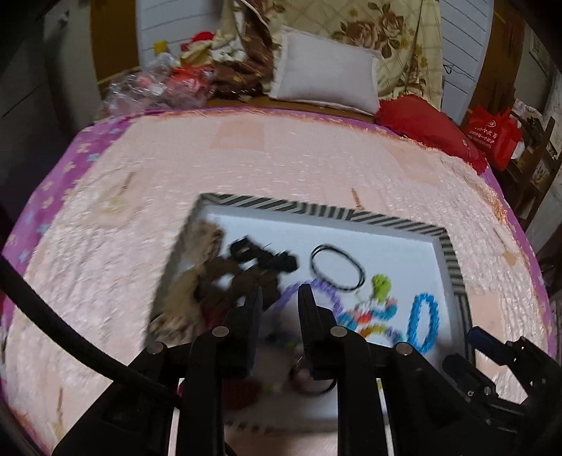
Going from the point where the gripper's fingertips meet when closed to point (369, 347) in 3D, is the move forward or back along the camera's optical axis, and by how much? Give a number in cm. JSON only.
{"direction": "back", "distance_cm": 6.3}

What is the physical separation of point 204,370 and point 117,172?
425 mm

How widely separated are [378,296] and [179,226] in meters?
0.251

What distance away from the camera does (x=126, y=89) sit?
1.512ft

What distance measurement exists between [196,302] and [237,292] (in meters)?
0.041

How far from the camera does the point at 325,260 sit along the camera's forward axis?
0.236 m

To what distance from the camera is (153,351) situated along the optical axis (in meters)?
0.062

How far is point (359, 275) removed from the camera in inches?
8.96

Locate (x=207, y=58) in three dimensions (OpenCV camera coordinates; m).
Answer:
(-0.285, -0.683, 0.586)

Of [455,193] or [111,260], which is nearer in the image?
[111,260]

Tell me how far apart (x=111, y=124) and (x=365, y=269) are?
763 mm

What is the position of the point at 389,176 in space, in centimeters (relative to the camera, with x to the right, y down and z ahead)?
(19.8, -10.8, 35.3)

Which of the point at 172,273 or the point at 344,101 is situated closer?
the point at 172,273

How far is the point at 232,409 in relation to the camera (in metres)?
0.139

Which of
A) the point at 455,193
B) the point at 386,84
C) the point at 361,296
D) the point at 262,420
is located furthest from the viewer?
the point at 386,84

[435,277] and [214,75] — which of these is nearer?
[435,277]

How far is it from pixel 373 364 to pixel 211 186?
30.1 centimetres

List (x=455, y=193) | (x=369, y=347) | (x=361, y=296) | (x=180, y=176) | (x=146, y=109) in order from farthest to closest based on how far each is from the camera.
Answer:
(x=146, y=109) → (x=455, y=193) → (x=180, y=176) → (x=361, y=296) → (x=369, y=347)

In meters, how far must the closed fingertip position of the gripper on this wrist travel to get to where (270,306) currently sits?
0.078

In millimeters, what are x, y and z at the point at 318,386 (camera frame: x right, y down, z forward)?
(33, 136, 158)

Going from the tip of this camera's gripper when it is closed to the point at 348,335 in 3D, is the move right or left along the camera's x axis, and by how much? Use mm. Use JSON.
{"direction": "right", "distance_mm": 26}

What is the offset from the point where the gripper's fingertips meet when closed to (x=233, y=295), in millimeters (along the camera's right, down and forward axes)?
(-42, 18, 53)

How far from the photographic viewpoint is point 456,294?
19.4cm

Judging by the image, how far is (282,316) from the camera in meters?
0.197

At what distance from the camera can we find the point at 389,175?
0.355 metres

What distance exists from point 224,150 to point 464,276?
45.6 cm

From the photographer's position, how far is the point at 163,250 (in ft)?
0.763
